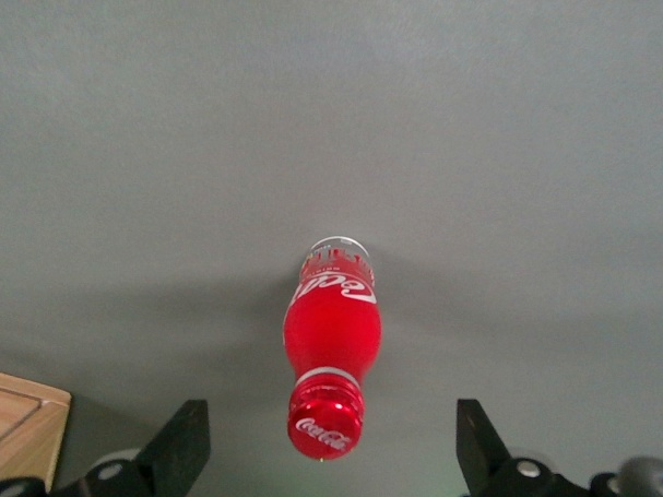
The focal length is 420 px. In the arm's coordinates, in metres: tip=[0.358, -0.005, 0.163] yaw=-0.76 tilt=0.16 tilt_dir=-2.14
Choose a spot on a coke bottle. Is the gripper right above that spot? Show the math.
Coke bottle: pixel (330, 342)
Where the gripper would land: (328, 404)
Offset right in the picture: about 0.000 m
Offset up in the picture: about 0.007 m
Picture right, in the arm's axes = (cos(yaw), sin(yaw)) = (cos(-0.76), sin(-0.76)) = (0.725, -0.689)
Picture up, in the arm's axes = (-sin(yaw), cos(yaw)) = (0.689, 0.725)
Move = offset right * picture right + offset up * picture up = 0.000 * (0.725, -0.689) + 0.007 * (0.689, 0.725) = (0.005, 0.005) m
Goal = tip + move = (0.358, -0.005) + (0.005, 0.005) = (0.363, 0.000) m
Distance to move = sqrt(0.005^2 + 0.005^2) = 0.007 m
Lined up (within 0.02 m)? 0.007 < 0.02, so yes
